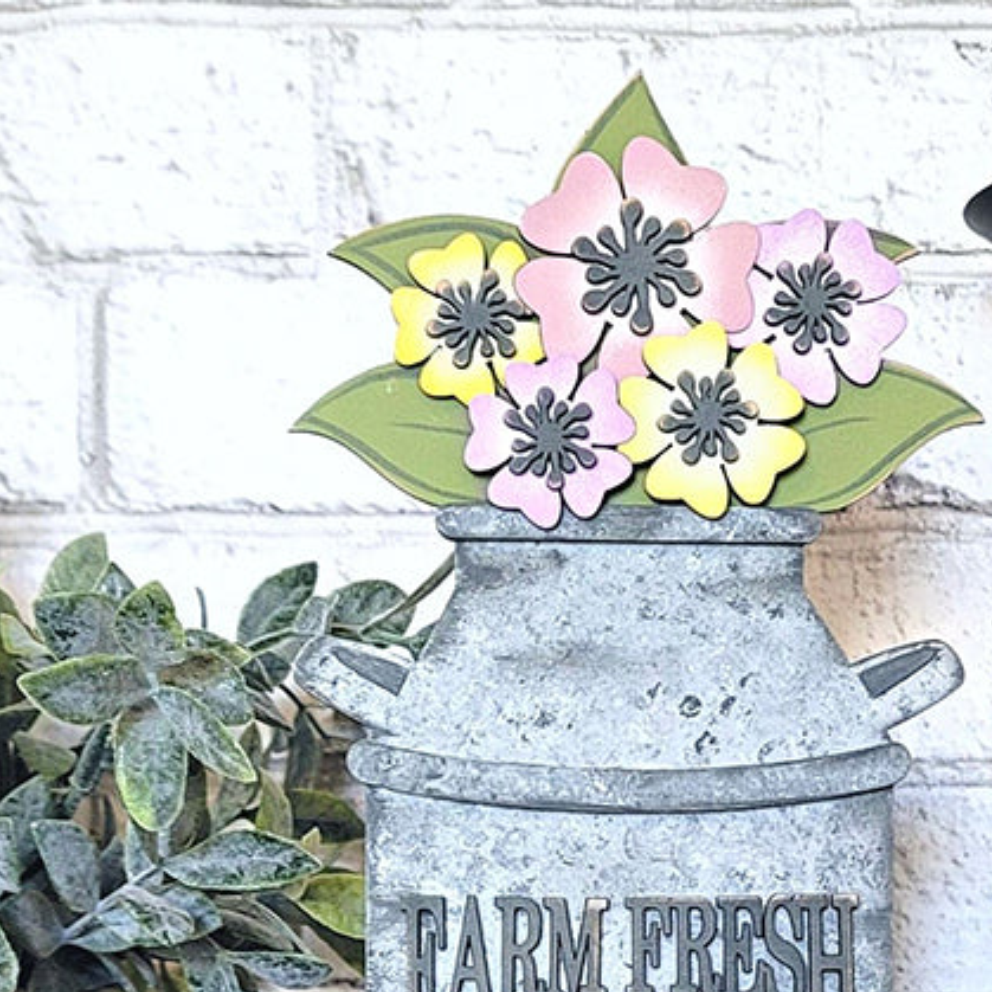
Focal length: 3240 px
1. Before I do anything, I need to know how wide the pink flower at x=633, y=256 is. Tell me briefly.
I'd put it at 2.2 in.
